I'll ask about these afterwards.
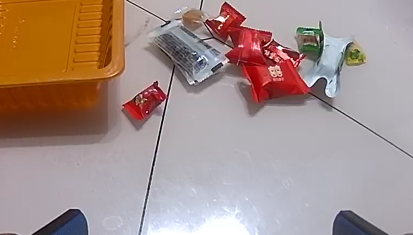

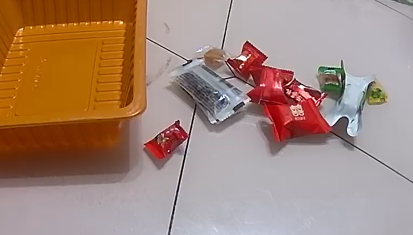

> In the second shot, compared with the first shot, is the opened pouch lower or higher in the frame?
lower
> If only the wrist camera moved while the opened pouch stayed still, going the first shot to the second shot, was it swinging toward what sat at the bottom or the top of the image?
the top
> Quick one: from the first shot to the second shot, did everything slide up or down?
down
